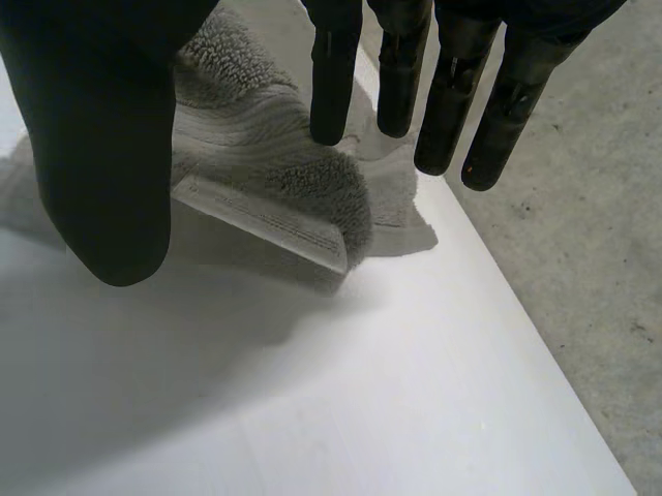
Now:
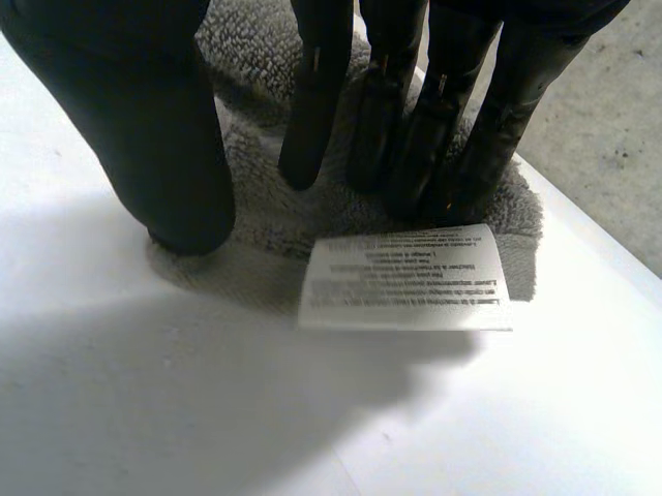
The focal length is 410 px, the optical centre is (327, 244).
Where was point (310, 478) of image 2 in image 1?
[198, 417]
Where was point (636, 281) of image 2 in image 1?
[509, 313]
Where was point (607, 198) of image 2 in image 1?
[506, 241]
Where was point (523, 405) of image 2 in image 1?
[389, 392]
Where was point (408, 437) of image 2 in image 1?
[288, 399]
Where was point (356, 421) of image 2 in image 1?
[248, 378]
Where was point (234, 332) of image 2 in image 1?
[158, 283]
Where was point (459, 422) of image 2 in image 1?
[334, 395]
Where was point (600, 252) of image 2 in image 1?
[488, 284]
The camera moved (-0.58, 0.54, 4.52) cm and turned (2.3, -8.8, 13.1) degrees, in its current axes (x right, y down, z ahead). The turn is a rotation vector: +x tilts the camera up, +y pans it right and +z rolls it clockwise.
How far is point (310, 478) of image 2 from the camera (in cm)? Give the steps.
Match in image 1: (198, 417)
Lens distortion: small
With the camera's turn undone = (198, 417) rotated by (-2.3, 8.8, -13.1) degrees = (306, 449)
Disparity in y = 449 − 478 = -29 px
Pixels from centre = 449 − 244 = 205 px
Depth = (focal length × move down − pixels from centre × move ahead) ÷ disparity = (410 × 0.54 − 205 × 4.52) ÷ (-29) = (221.4 − 926.6) ÷ (-29) = -705.2 ÷ (-29) = 24.3 cm
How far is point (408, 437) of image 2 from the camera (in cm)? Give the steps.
Match in image 1: (288, 399)
Lens distortion: small
With the camera's turn undone = (288, 399) rotated by (-2.3, 8.8, -13.1) degrees = (389, 416)
Disparity in y = 416 − 437 = -21 px
Pixels from centre = 416 − 244 = 172 px
Depth = (focal length × move down − pixels from centre × move ahead) ÷ disparity = (410 × 0.54 − 172 × 4.52) ÷ (-21) = (221.4 − 777.44) ÷ (-21) = -556.04 ÷ (-21) = 26.5 cm
